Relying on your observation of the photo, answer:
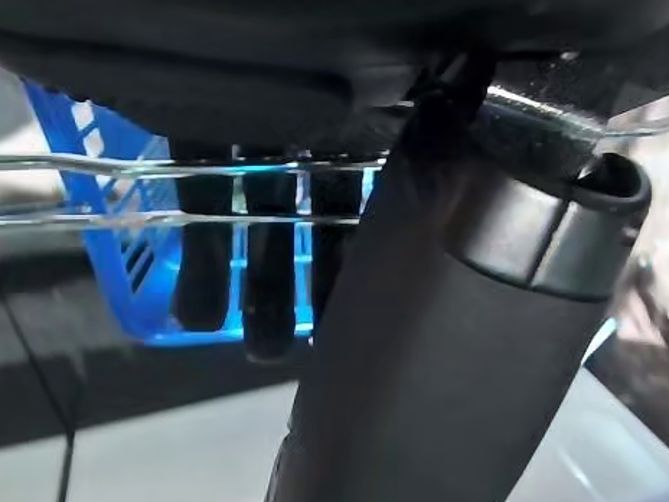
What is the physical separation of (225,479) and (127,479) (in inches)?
5.01

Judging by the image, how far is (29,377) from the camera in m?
0.583

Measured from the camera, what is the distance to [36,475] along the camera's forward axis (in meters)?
0.588

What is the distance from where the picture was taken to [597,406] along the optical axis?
75.3cm

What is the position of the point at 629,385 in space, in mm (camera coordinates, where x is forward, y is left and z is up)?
(919, -568, -261)

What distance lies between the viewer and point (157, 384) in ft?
2.151

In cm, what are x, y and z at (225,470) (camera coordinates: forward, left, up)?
(61.5, 14.5, -29.4)

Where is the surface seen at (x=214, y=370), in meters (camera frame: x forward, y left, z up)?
(0.675, 0.176, -0.175)

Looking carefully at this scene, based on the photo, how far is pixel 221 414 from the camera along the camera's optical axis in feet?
2.241

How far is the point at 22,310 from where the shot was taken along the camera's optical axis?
0.534 m

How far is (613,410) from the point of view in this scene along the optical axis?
0.750m

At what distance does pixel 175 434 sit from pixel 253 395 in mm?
124

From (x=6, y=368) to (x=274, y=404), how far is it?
356 millimetres

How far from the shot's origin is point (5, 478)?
0.581 m

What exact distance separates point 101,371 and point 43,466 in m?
0.142

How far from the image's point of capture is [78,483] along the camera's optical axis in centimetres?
58.5
